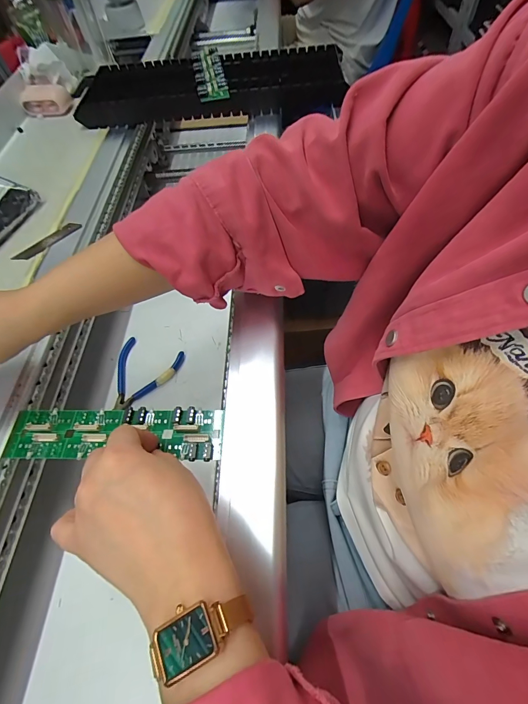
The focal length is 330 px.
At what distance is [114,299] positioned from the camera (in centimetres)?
25.7

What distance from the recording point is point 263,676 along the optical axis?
133 millimetres

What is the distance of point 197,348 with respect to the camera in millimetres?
441

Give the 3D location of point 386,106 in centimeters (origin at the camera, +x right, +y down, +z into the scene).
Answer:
(7.6, -15.4, 20.7)

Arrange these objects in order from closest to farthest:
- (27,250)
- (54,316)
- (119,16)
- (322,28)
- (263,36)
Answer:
(54,316) → (27,250) → (119,16) → (263,36) → (322,28)

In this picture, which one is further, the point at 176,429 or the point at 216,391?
the point at 216,391

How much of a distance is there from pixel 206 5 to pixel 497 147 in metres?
1.343

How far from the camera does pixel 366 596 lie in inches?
12.65

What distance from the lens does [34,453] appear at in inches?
10.85

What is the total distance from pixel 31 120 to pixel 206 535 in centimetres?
68.6

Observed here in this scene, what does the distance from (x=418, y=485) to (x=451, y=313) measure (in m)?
0.109

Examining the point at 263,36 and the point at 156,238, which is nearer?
the point at 156,238

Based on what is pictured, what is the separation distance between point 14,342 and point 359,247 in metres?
0.264

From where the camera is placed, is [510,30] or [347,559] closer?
[510,30]

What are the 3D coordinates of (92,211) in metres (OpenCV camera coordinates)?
(-0.213, -0.174, 0.411)

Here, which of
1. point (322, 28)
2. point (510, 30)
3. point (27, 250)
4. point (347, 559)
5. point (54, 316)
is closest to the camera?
point (510, 30)

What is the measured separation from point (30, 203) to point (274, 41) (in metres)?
0.936

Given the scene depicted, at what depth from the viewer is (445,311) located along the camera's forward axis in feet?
0.657

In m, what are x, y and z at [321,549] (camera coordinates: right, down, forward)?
(0.066, 0.227, 0.379)

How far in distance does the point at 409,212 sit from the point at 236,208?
0.118 meters

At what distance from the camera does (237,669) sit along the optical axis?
13.3 centimetres

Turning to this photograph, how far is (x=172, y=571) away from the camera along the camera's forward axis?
154mm

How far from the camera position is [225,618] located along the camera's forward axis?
140mm
